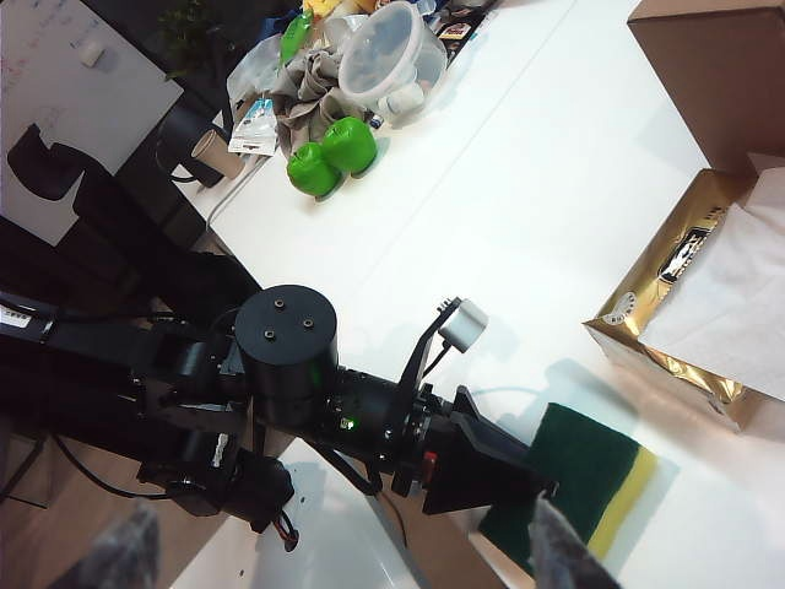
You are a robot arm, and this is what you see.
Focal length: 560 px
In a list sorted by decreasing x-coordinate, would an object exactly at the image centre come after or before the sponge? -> after
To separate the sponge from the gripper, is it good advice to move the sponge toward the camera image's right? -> yes
